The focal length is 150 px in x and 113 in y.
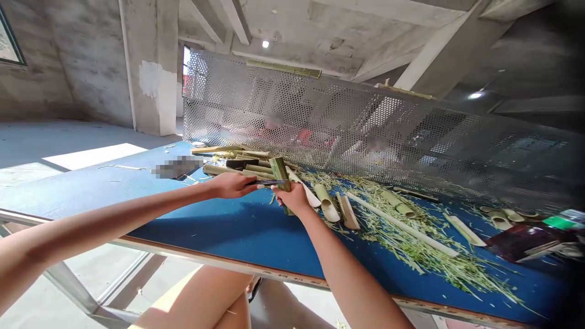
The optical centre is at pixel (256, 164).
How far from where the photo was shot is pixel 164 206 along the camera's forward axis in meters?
0.252

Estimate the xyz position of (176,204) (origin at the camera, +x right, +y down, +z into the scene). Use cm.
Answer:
(-14.5, 9.6, 26.2)

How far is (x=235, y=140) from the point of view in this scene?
1.063 m

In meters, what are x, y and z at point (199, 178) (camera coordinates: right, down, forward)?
(-0.174, 0.058, 0.435)

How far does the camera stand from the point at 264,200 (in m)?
0.395

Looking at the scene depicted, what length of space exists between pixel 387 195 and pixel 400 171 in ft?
2.618

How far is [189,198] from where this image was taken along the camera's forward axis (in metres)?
0.274

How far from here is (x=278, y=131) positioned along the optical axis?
135.7 centimetres

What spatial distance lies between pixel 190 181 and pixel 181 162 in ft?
0.346

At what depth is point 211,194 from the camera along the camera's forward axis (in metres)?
0.290

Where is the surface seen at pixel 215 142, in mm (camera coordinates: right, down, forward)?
(-247, -165, 853)

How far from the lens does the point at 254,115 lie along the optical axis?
150.6cm

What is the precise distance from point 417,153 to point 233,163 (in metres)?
2.205

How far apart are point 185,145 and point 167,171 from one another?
0.307 meters

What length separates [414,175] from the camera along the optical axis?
117.4 centimetres

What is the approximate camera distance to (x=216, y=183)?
11.73 inches

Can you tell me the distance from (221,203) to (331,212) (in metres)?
0.301
